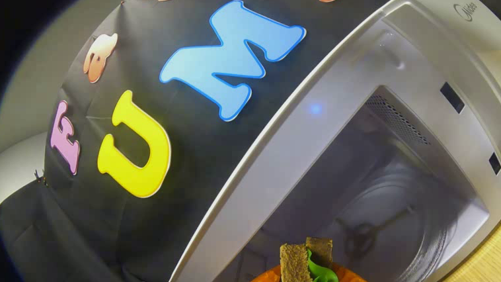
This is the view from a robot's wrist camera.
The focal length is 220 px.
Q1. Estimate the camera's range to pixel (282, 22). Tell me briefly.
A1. The z-distance from the camera to pixel (282, 22) is 51.6 centimetres.

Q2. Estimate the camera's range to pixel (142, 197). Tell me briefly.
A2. The z-distance from the camera to pixel (142, 197) is 63.8 centimetres.

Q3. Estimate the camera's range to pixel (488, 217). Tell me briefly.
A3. The z-distance from the camera to pixel (488, 217) is 8.9 centimetres.

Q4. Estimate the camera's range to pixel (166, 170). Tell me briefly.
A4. The z-distance from the camera to pixel (166, 170) is 61.6 centimetres.

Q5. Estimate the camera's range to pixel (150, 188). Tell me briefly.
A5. The z-distance from the camera to pixel (150, 188) is 63.1 centimetres.

